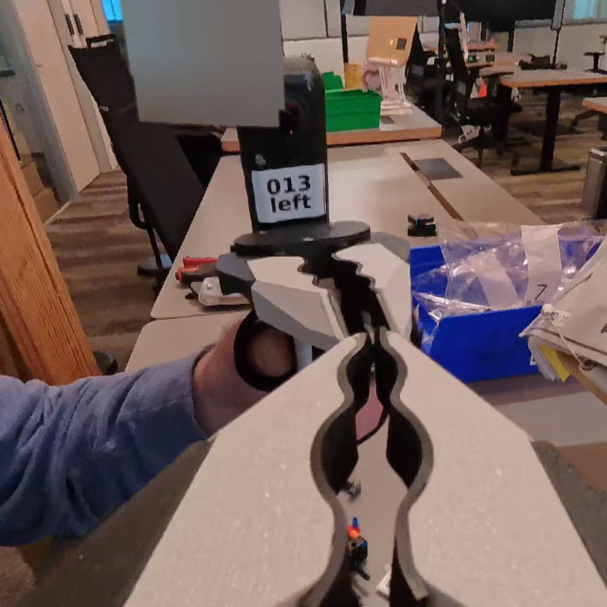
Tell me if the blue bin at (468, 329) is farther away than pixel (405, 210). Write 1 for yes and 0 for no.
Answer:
0
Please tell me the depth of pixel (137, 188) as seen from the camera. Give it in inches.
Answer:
45.9 in
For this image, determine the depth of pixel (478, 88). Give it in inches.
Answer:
191.5 in
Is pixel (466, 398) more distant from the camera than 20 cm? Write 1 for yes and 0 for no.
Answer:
0
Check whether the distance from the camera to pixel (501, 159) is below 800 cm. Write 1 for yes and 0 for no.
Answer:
1
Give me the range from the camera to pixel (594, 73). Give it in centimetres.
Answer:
411.2 cm
